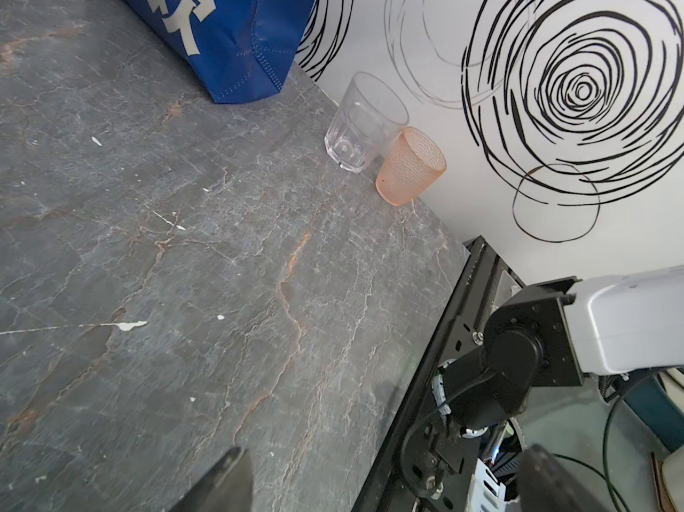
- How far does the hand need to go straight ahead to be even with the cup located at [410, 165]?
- 0.380 m
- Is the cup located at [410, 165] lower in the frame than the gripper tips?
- No
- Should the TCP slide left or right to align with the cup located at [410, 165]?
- Right
